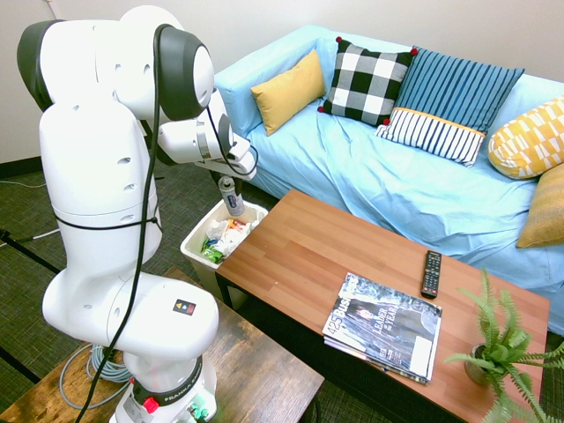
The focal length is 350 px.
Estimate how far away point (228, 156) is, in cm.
90.7
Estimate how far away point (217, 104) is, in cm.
81.4
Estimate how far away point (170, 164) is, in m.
0.81
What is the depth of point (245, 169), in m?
0.93
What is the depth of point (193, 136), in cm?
77.6
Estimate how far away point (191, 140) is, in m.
0.78
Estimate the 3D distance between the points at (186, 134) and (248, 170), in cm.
21.1
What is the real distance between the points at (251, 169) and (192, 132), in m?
0.21
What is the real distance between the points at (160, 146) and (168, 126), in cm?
5.3
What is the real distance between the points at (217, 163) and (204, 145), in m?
0.20
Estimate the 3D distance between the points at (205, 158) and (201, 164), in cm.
21.3
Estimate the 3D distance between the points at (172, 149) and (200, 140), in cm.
6.5
